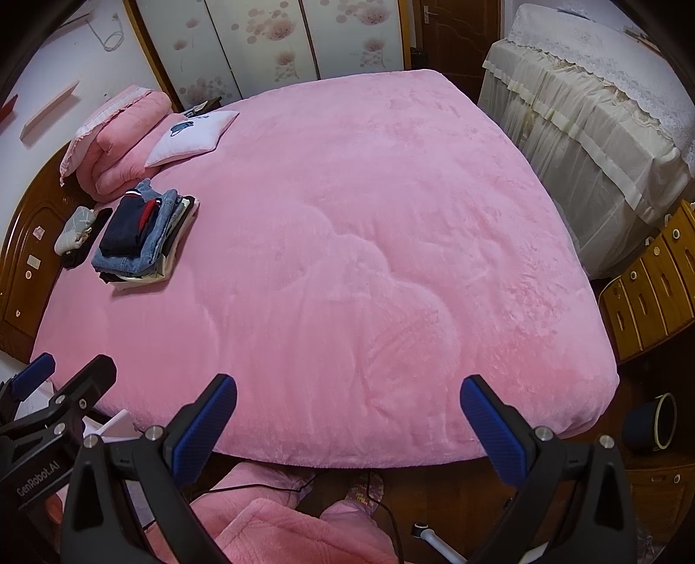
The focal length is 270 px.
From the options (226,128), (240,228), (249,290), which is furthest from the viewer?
(226,128)

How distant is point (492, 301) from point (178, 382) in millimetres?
596

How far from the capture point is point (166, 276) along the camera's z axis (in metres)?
0.548

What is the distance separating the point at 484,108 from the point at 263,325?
201.8 centimetres

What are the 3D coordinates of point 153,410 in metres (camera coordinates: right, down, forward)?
(-0.399, 0.231, 0.404)

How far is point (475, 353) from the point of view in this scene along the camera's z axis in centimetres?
37.5

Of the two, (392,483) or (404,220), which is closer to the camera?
(404,220)

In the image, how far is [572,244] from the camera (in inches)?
17.43

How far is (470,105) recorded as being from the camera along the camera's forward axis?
2.436 ft

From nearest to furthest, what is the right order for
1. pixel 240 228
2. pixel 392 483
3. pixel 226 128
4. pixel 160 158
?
pixel 240 228 < pixel 392 483 < pixel 160 158 < pixel 226 128

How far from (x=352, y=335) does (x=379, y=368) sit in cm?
6.8

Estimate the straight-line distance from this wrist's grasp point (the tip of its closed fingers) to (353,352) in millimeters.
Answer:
282

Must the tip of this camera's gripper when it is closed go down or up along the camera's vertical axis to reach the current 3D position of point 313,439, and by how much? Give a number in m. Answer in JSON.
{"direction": "down", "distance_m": 0.178}

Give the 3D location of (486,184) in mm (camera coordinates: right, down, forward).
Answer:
(324, -267, 526)

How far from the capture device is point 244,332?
453 mm

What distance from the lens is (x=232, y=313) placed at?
1.564 feet

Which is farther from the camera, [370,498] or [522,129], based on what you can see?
[522,129]

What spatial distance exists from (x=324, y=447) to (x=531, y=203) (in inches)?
25.65

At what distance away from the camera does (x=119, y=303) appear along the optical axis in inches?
21.72

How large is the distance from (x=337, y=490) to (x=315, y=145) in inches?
42.99

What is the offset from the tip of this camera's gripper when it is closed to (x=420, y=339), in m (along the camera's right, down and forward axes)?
(0.110, 0.027, 0.271)

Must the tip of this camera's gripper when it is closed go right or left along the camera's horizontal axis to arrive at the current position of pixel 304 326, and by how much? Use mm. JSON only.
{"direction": "left", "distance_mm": 74}

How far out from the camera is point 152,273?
502mm

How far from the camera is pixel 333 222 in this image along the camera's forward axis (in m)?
0.542

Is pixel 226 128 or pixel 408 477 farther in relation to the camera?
pixel 226 128

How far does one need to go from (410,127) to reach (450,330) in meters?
0.654

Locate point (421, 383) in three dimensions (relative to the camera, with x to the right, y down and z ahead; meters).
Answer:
(0.107, 0.126, 0.371)
